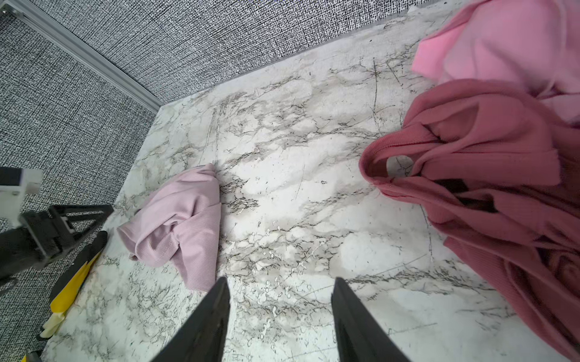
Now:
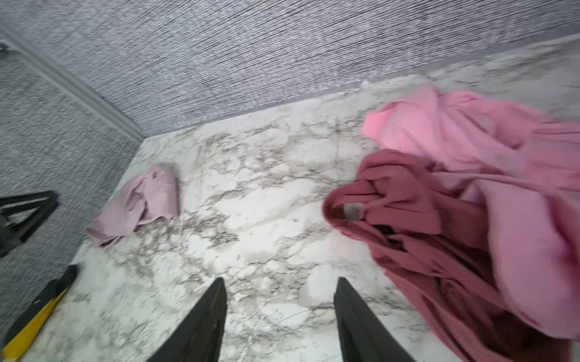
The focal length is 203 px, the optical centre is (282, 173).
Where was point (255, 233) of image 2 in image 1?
[276, 198]
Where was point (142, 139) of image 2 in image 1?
[158, 108]
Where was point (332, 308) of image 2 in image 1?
[371, 282]
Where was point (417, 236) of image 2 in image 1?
[510, 191]
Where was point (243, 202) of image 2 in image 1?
[262, 165]
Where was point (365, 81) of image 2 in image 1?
[412, 7]
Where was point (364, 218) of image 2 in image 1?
[420, 172]
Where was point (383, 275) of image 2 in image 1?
[442, 245]
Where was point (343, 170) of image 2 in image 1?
[383, 120]
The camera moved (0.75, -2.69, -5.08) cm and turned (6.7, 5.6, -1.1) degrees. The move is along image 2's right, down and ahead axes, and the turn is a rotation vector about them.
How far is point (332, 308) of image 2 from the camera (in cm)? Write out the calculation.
Match in image 1: (371, 282)
Lens distortion: small, but non-square pixels can throw off triangulation
Depth by eye ≈ 25.9 cm
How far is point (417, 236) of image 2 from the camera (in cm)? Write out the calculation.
Match in image 1: (510, 191)
Lens distortion: small
Corrected for the turn = (510, 191) rotated by (-6.7, -5.6, 1.1) degrees = (472, 216)
Disparity in x = 472 - 417 = 55 px
Pixels from centre = 472 - 282 = 190 px
Depth = (focal length × move right - pixels from centre × move ahead) / disparity = (203 × 0.75 - 190 × (-5.08)) / 55 = (152.25 - (-965.2)) / 55 = 1117.45 / 55 = 20.3 cm
